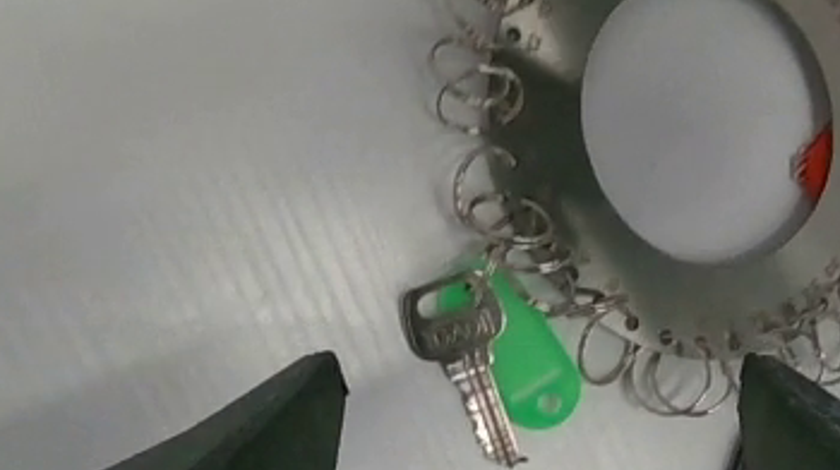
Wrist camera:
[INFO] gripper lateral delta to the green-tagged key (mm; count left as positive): 2
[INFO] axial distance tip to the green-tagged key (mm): 53
